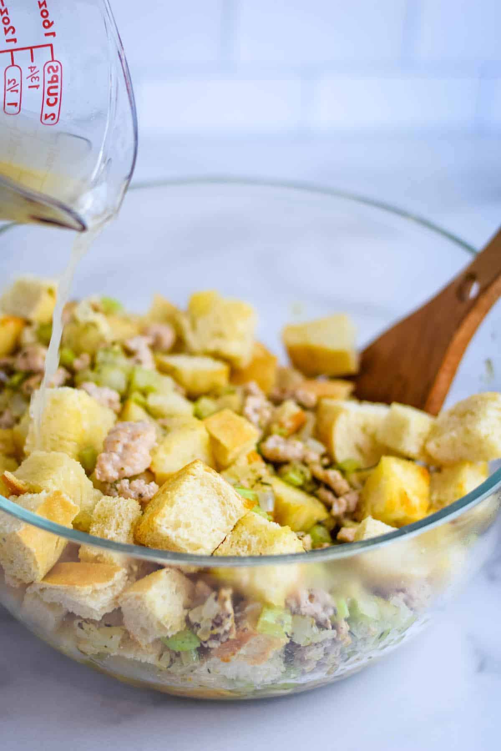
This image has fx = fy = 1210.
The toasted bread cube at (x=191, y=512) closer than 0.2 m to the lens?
No.
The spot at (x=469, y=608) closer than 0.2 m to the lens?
No.
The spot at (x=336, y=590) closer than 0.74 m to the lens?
Yes.
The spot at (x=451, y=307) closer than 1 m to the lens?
Yes.
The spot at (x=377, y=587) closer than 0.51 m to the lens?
Yes.
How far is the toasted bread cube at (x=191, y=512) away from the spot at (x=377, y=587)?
~6.8 cm.
